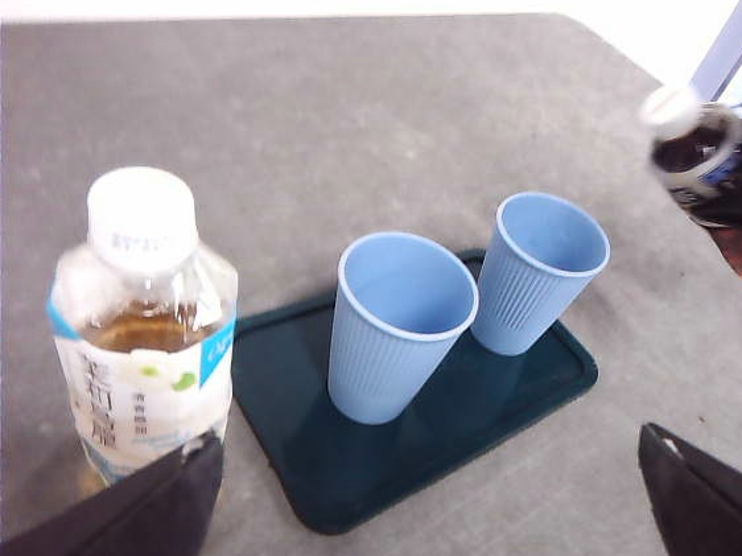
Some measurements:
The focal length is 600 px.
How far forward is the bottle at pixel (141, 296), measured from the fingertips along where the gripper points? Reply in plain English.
The bottle at pixel (141, 296) lies ahead of the gripper tips, along the gripper axis, by 8 centimetres.

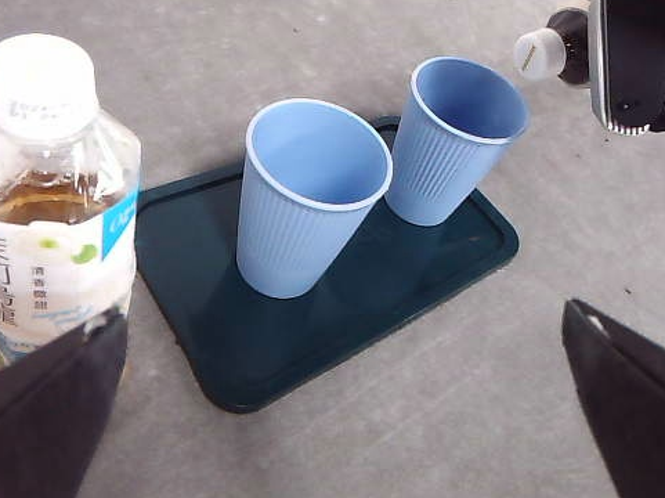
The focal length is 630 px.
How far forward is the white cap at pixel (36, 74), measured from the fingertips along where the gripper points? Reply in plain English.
The white cap at pixel (36, 74) lies ahead of the gripper tips, along the gripper axis, by 8 centimetres.

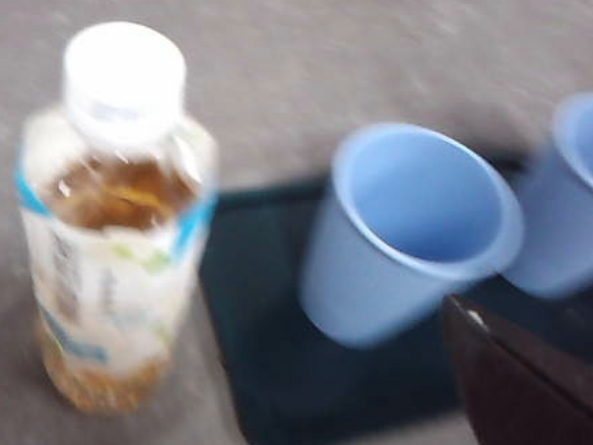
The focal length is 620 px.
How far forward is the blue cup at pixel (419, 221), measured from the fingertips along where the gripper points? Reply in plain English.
The blue cup at pixel (419, 221) lies ahead of the gripper tips, along the gripper axis, by 20 centimetres.

